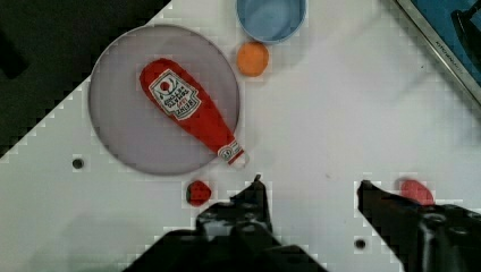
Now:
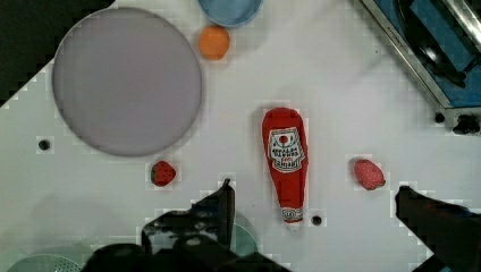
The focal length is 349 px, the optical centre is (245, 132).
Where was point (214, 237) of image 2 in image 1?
on the gripper
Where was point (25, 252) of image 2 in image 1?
out of view
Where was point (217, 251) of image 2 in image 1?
on the gripper
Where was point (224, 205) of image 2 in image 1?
on the gripper
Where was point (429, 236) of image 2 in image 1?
on the gripper
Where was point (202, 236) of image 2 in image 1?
on the gripper
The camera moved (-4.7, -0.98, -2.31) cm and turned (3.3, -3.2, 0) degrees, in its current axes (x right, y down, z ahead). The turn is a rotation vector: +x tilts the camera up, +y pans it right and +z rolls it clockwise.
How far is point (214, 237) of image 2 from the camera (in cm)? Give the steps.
Same point in image 1: it moves with the camera, so can't triangulate
Estimated depth ≈ 10.9 cm
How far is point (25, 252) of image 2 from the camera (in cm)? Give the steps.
Same point in image 1: out of view, so can't triangulate
Estimated depth ≈ 60.9 cm
